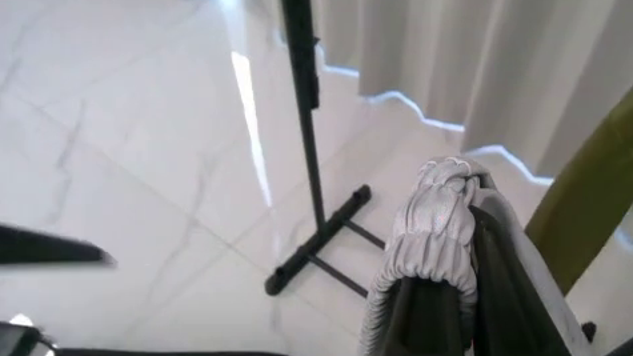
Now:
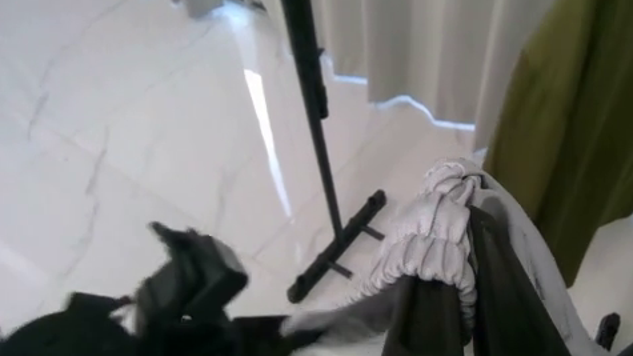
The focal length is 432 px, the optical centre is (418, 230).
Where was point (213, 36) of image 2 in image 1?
[202, 15]
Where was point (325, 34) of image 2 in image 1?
[320, 25]
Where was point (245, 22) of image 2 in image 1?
[236, 2]
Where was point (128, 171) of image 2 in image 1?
[104, 148]
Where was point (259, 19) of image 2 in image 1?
[250, 0]
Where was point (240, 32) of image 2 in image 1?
[230, 13]
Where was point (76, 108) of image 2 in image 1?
[51, 78]
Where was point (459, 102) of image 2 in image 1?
[450, 102]
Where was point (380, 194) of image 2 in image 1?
[365, 188]
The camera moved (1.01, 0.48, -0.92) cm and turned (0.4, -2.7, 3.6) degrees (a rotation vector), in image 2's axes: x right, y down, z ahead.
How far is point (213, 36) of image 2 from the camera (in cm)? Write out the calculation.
Match in image 1: (202, 15)
Lens distortion: small
Corrected for the turn = (202, 15) rotated by (-0.4, 2.7, -3.6) degrees = (215, 37)
Shift in x = 215 - 213 = 2 px, too small to triangulate
Depth by eye ≈ 167.4 cm
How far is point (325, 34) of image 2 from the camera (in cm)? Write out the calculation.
Match in image 1: (320, 25)
Lens distortion: small
Corrected for the turn = (320, 25) rotated by (-0.4, 2.7, -3.6) degrees = (329, 37)
Shift in x = 329 - 325 = 4 px, too small to triangulate
Depth by eye ≈ 150.7 cm
